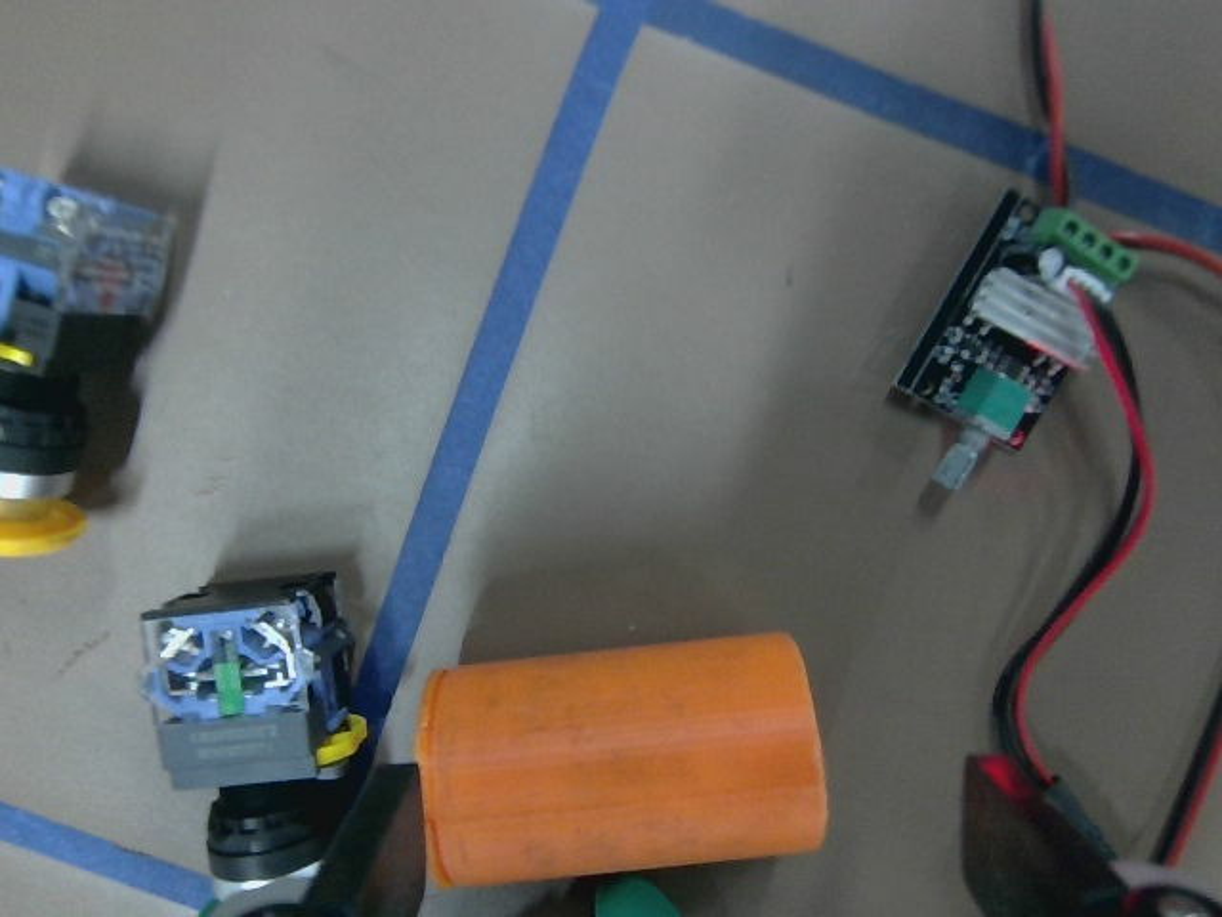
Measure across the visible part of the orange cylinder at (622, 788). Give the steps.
Real size ≈ 4.3 cm
Opposite edges: (609, 652), (631, 869)
Apparent size = √((631 - 609)² + (869 - 652)²) = 218 px
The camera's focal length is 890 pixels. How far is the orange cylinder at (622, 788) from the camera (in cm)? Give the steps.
Depth = focal length × real size / apparent size = 890 × 4.3 / 218 = 17.6 cm
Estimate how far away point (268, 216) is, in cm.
20.2
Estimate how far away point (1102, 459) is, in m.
0.21
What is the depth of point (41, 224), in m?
0.17
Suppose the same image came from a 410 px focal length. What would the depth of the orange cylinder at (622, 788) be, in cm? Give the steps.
Depth = focal length × real size / apparent size = 410 × 4.3 / 218 = 8.1 cm
